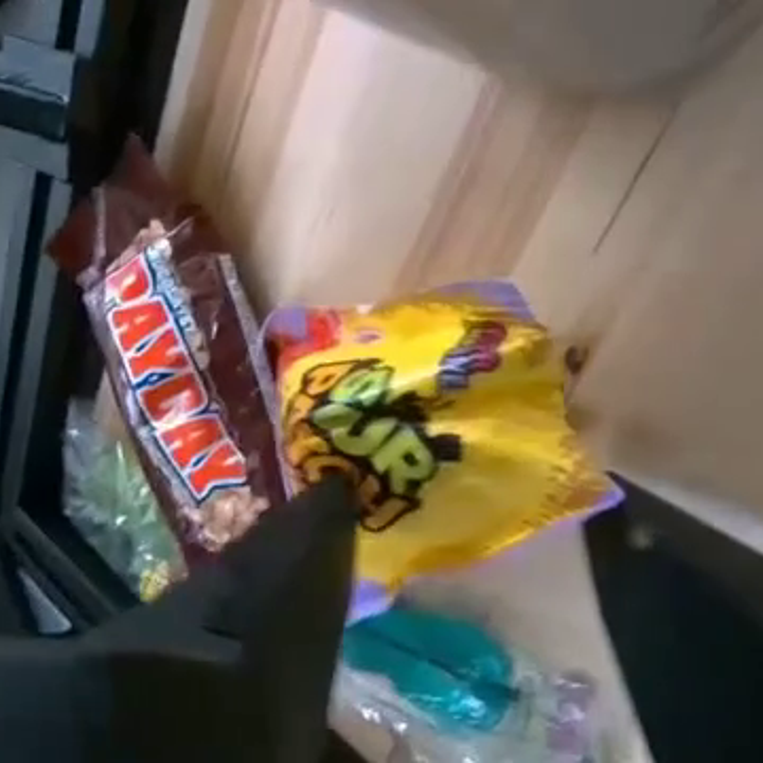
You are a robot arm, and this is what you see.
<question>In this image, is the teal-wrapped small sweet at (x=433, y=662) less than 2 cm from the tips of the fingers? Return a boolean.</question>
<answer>False</answer>
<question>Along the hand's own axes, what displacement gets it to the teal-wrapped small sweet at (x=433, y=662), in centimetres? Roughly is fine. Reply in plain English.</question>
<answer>The fingertips will meet the teal-wrapped small sweet at (x=433, y=662) after a gripper-frame move of 1 cm left, 5 cm down and 2 cm forward.</answer>
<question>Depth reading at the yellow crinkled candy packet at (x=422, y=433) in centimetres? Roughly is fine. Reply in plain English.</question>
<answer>The camera's distance to the yellow crinkled candy packet at (x=422, y=433) comes out to 10 cm.</answer>
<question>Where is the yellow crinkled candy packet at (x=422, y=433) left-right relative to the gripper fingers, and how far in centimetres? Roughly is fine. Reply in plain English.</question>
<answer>Laterally, the yellow crinkled candy packet at (x=422, y=433) lies away from the gripper tips by 1 cm left.</answer>
